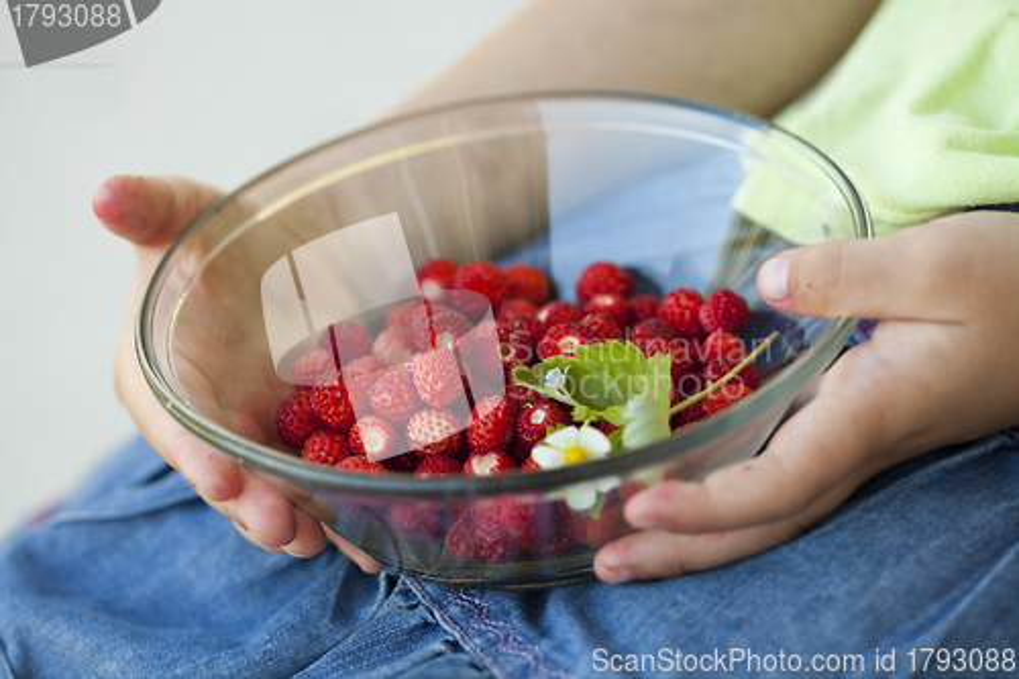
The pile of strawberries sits 254 mm from the camera.
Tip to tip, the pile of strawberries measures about 107 mm.
